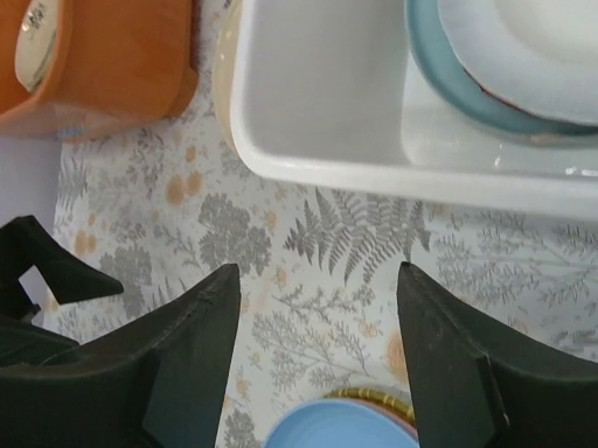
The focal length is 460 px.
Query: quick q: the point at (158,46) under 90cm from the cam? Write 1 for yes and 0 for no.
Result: 1
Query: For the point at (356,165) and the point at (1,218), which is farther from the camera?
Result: The point at (1,218).
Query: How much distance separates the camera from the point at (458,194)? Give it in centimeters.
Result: 17cm.
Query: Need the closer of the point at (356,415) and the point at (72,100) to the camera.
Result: The point at (356,415).
